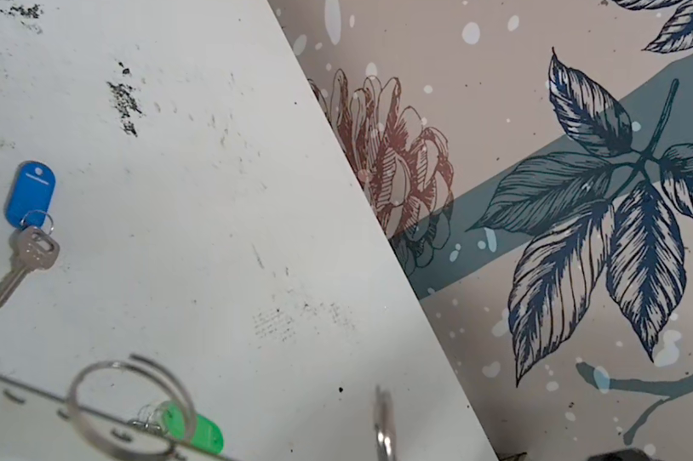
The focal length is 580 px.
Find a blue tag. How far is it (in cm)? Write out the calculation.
Location: (34, 179)
Edges: (21, 228), (42, 163)
Size in pixels = √((42 − 21)² + (228 − 163)²) = 68 px
True size ≈ 4.3 cm
Distance from the camera = focal length × true size / size in pixels = 580 × 4.3 / 68 = 36.7 cm
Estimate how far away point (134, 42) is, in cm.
50.5
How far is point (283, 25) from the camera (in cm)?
80.8
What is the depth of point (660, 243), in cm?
61.6
